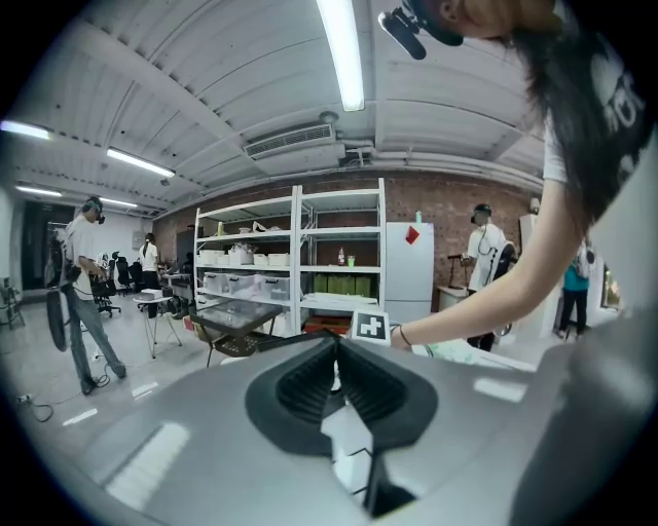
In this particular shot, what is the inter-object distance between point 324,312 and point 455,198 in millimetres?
2757

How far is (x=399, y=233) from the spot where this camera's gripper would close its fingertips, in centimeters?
167.7

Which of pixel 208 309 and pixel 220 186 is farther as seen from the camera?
pixel 220 186

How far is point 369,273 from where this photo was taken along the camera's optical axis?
193.2 centimetres

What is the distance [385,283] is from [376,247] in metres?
0.76

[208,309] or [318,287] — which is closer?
[208,309]

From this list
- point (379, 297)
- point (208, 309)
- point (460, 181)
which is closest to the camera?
point (208, 309)

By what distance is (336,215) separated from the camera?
2342 millimetres

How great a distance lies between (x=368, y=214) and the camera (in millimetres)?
2238

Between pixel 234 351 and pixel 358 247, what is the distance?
6.380 feet

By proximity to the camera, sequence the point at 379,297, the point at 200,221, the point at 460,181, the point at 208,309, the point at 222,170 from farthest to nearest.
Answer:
the point at 200,221, the point at 222,170, the point at 460,181, the point at 379,297, the point at 208,309

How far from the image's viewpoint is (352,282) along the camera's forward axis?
6.274ft

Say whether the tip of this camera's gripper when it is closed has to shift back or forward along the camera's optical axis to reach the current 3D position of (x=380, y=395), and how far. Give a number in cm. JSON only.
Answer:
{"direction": "back", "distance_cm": 5.1}

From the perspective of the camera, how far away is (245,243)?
2.20m

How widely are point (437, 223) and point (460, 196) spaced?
0.65 metres

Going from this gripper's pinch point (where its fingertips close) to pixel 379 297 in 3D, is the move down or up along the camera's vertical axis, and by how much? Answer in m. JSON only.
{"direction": "down", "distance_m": 0.330}

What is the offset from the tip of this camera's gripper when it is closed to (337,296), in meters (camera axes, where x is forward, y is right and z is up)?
(1.764, 0.067, -0.369)

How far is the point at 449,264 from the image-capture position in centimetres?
201.1

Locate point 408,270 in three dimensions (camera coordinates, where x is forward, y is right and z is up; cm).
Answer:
(156.4, 82.6, -9.3)

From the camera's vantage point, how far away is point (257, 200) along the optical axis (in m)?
2.70

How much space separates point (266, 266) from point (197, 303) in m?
1.56

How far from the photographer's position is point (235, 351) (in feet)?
3.52

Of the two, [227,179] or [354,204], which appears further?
[227,179]

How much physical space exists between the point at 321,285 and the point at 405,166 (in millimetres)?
2079

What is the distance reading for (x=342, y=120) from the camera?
5.317 feet

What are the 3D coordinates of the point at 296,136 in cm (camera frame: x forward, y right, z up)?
(165.5, -45.2, 163.3)

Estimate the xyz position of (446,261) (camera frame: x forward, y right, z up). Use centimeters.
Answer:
(202.2, 172.8, 0.9)
